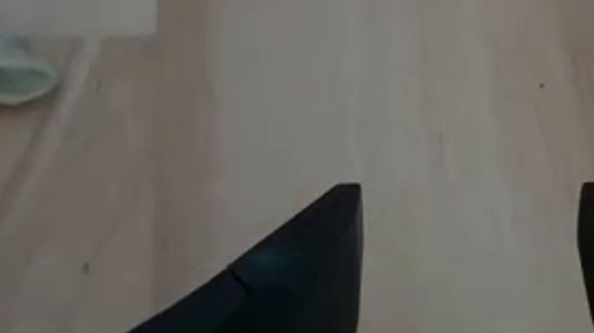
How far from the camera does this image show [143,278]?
6.93 inches

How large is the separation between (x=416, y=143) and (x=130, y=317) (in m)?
0.083

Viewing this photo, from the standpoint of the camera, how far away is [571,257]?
182 mm

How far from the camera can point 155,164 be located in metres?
0.183

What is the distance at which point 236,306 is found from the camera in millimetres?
70

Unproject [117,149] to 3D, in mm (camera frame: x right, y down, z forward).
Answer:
(-44, -5, 184)

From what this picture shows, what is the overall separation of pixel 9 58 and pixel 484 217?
4.96 inches

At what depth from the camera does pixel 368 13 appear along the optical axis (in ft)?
0.647

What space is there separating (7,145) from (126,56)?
3.6 cm

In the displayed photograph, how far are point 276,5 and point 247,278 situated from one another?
13.3cm

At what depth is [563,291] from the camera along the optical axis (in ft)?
0.588

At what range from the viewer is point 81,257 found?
0.177 meters

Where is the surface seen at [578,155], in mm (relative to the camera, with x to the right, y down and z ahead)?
(80, -3, 189)

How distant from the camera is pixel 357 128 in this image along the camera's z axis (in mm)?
188

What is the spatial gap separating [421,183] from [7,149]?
104 mm

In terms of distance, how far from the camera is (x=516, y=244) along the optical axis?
18.2cm

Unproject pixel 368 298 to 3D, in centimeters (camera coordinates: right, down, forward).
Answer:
(1.8, 3.3, 17.7)

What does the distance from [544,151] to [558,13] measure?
45mm
